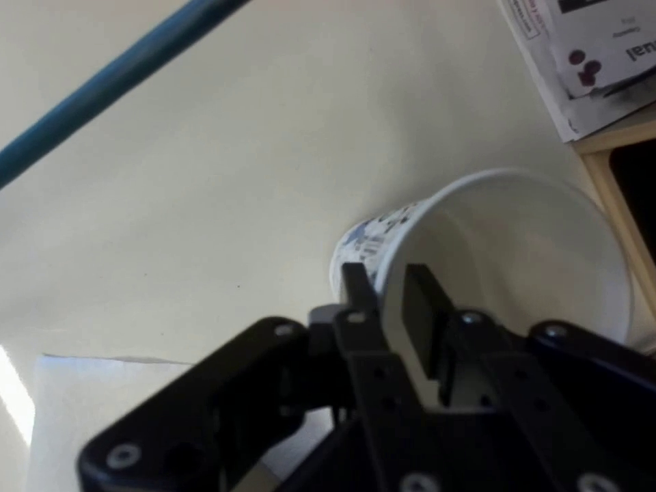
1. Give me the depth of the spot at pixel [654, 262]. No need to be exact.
29 cm or so.
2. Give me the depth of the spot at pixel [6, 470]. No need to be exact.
26 cm or so.
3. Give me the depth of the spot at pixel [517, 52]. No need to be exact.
28 cm or so.
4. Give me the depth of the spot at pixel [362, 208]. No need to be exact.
28 cm or so.
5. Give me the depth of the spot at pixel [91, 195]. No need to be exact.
26 cm or so.
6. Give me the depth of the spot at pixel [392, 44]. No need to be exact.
27 cm or so.
